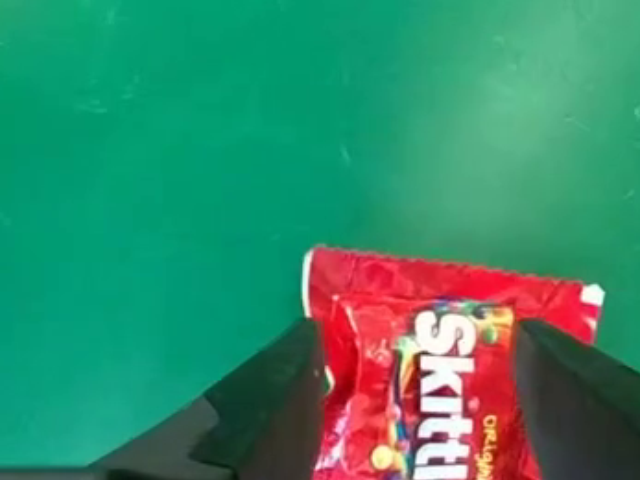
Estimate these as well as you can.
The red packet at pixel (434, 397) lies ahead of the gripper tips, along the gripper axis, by 2 cm.
